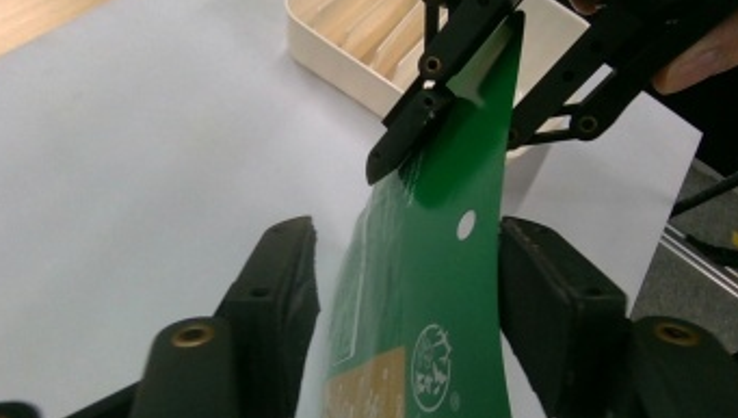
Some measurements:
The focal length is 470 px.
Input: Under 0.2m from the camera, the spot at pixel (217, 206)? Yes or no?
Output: no
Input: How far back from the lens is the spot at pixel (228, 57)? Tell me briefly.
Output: In this image, the depth of the spot at pixel (228, 57) is roughly 0.391m.
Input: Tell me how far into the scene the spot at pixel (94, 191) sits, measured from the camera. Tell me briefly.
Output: The camera is separated from the spot at pixel (94, 191) by 0.312m.
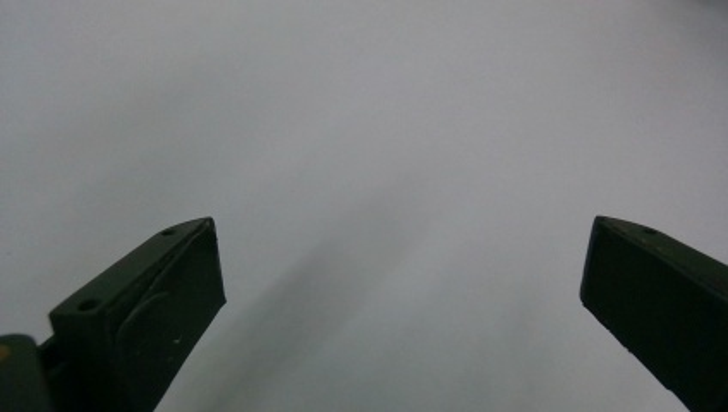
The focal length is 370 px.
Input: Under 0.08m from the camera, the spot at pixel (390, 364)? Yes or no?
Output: no
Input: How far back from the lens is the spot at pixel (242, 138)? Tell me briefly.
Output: In this image, the depth of the spot at pixel (242, 138) is roughly 0.163m.
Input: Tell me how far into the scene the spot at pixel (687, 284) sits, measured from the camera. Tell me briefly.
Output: The camera is separated from the spot at pixel (687, 284) by 0.065m.
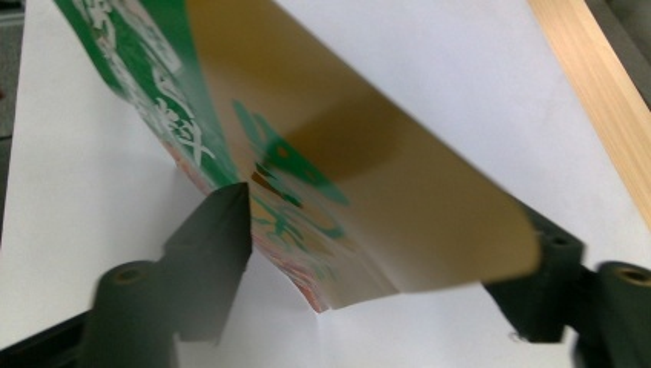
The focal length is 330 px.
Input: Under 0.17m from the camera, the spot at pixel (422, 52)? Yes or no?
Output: no
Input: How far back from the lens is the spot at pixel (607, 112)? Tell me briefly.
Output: In this image, the depth of the spot at pixel (607, 112) is roughly 0.317m.
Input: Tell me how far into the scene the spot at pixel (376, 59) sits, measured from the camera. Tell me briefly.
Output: The camera is separated from the spot at pixel (376, 59) by 0.317m.
